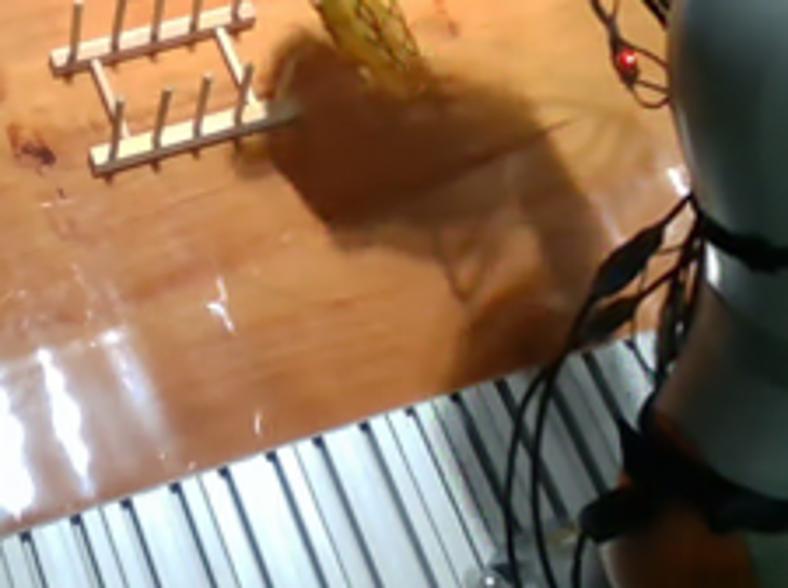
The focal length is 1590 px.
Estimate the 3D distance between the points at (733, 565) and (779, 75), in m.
0.33
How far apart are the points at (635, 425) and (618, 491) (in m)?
0.04
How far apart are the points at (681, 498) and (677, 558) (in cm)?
3.7
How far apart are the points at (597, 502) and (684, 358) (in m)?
0.12
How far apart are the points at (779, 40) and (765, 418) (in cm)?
25.4
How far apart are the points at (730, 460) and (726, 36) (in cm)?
28.0
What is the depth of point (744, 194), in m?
0.81
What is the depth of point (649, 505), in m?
0.96
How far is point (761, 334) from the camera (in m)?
0.88
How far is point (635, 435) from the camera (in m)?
0.98
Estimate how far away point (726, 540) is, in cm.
92.7
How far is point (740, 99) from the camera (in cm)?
76.8
